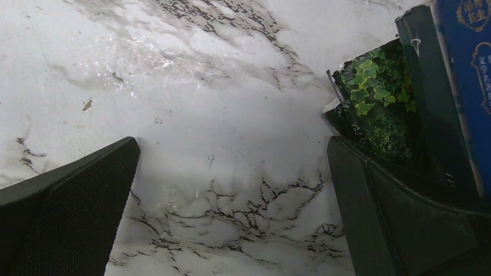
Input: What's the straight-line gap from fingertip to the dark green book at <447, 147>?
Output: 86mm
